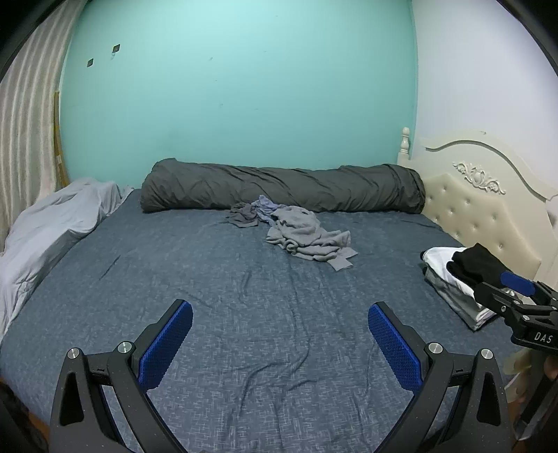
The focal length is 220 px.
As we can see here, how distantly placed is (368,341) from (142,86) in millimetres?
1783

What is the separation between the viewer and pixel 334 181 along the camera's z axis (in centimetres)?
120.2

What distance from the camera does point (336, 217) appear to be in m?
1.13

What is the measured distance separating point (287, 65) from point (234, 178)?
2.684ft

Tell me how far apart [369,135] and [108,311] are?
5.497 ft

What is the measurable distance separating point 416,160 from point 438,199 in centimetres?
34.6

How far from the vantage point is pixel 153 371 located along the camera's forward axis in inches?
2.40

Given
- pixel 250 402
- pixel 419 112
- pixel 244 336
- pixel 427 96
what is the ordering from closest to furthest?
pixel 250 402
pixel 244 336
pixel 427 96
pixel 419 112

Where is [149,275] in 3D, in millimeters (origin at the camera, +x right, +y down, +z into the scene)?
(-440, 128, 621)

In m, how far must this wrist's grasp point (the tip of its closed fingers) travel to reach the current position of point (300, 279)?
0.57

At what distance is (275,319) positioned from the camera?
0.54 meters

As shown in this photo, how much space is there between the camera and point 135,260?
679 millimetres

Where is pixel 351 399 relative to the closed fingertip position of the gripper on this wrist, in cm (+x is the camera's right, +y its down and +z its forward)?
(14.8, 30.2, 20.5)

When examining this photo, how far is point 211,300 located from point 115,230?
0.70 meters

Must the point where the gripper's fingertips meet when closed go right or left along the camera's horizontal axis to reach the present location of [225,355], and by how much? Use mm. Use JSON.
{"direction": "left", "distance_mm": 125}

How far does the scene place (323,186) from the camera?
3.829 ft

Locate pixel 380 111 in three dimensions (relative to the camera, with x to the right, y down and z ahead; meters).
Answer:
(0.709, -0.892, 1.198)

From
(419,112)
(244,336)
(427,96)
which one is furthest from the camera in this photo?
(419,112)

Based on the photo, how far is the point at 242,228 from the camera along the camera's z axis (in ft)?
3.14

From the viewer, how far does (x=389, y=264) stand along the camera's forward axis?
2.556ft

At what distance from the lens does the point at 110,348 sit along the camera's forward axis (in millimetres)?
352

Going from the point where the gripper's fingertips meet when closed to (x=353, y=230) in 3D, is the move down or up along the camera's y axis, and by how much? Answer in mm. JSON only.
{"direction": "up", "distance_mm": 70}

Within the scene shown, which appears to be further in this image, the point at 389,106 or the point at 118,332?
the point at 389,106

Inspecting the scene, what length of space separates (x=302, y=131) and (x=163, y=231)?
1010mm

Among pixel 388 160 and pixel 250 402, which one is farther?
pixel 388 160

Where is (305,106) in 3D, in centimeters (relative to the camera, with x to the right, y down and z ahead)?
(16.3, -83.4, 117.1)

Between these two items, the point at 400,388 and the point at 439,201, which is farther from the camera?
the point at 439,201
